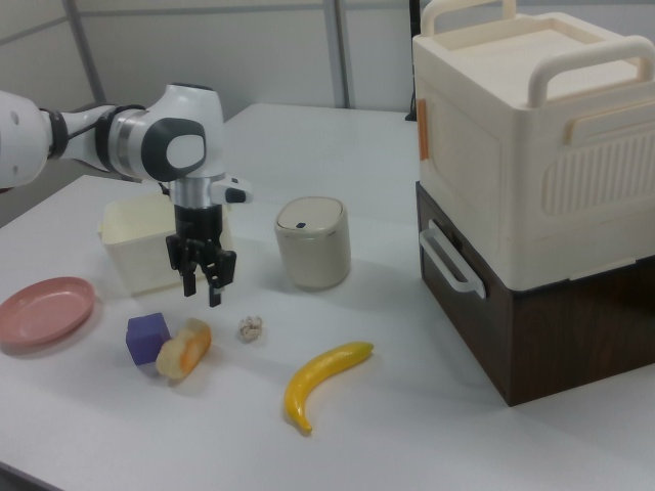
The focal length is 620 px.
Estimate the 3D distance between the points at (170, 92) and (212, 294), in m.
0.327
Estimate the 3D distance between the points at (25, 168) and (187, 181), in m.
0.292
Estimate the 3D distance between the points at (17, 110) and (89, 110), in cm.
24.0
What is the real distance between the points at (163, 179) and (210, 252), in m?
0.164
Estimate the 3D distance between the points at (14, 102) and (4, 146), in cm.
5.5
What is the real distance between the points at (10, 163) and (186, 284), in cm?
44.4
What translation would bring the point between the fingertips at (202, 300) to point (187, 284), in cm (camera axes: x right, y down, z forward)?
-2.5, -2.6, 0.2
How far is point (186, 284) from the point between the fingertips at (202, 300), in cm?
3.7
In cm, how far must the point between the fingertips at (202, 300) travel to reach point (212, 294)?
4.3
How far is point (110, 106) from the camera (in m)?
0.891
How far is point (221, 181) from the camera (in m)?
0.948
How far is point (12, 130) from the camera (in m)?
0.637
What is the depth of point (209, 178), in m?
0.938
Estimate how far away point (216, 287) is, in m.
1.008
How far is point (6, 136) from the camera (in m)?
0.631
